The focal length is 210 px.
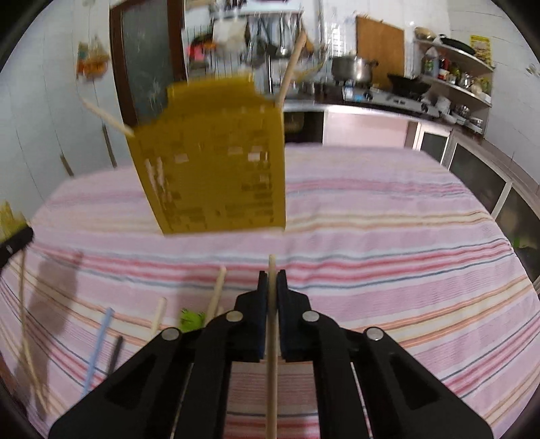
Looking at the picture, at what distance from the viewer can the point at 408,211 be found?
0.785 feet

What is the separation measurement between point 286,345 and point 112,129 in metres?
2.026

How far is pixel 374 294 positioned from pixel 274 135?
16.6 centimetres

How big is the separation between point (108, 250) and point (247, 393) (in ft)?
0.792

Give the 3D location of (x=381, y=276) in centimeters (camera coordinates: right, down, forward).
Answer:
(10.5, 5.2, 17.3)

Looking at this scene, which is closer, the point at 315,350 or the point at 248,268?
the point at 315,350

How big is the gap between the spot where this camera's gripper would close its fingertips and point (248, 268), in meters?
0.068

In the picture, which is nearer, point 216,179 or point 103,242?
point 216,179

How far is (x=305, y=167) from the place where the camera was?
328mm

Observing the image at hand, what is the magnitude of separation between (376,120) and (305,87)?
0.547 m

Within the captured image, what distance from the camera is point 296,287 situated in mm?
174

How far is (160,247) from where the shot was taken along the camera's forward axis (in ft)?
0.714

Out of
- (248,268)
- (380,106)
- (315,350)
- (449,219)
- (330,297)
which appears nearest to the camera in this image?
(315,350)

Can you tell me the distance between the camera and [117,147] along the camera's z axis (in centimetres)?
140.6

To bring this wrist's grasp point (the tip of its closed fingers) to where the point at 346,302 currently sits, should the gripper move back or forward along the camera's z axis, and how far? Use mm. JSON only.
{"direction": "forward", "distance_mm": 30}

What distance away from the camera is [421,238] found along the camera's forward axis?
0.661 ft

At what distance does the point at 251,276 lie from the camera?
187 millimetres

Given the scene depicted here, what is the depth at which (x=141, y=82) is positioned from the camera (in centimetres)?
109.8

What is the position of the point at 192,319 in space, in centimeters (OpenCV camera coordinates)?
(-6.2, 7.8, 14.4)

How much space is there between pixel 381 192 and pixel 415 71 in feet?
5.781

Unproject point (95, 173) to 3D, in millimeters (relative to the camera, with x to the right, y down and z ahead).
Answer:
(-477, -131, 405)

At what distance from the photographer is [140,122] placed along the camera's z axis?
1321 millimetres

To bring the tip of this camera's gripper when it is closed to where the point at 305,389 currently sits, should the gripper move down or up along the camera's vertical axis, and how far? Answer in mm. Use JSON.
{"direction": "down", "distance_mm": 80}

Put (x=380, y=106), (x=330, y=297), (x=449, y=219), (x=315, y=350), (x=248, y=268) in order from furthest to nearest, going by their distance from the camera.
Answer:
(x=380, y=106) → (x=449, y=219) → (x=248, y=268) → (x=330, y=297) → (x=315, y=350)

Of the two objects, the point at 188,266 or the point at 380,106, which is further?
the point at 380,106

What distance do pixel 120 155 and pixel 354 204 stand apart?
1999 millimetres

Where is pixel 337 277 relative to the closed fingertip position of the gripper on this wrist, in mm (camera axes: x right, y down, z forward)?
(59, 14, 48)
